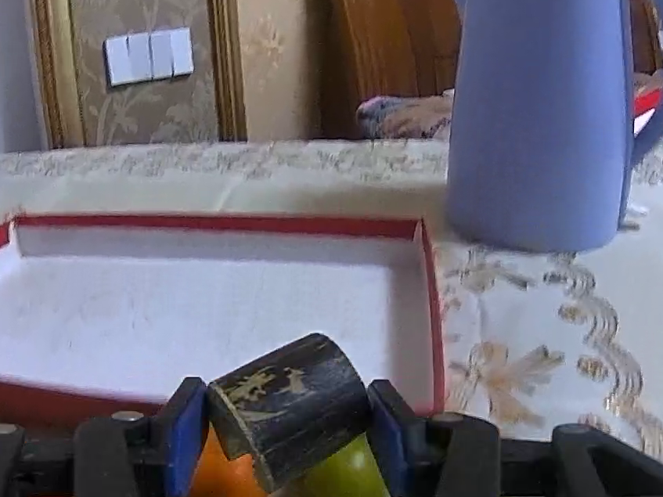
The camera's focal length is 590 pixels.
Operator: A tray lid slides in from the camera's right side. Which is hidden last: the tall blue kettle at column 547, row 149 or the green tomato at column 343, row 489?
Robot: the green tomato
Operator: Answer true or false: the dark stubby cylinder at column 295, row 404 would be the shorter one if set beside the tall blue kettle at column 547, row 149.
Robot: true
Operator: If the arm on the image's right takes whichever of the two is further right, which does it take, the tall blue kettle at column 547, row 149 or the dark stubby cylinder at column 295, row 404?
Robot: the tall blue kettle
Operator: To make the tall blue kettle at column 547, row 149 as far from the camera as the dark stubby cylinder at column 295, row 404, which way would the tall blue kettle at column 547, row 149 need to move, away from the camera or toward the camera?
Robot: toward the camera
Operator: Picture this frame reflected across its vertical center line. On which side of the orange at column 225, row 496, right or left, does the green tomato at column 343, row 489 land?
Robot: left
Operator: Suppose the orange at column 225, row 496 gets nudged to the left in the picture; would it end up more centred?
Robot: no
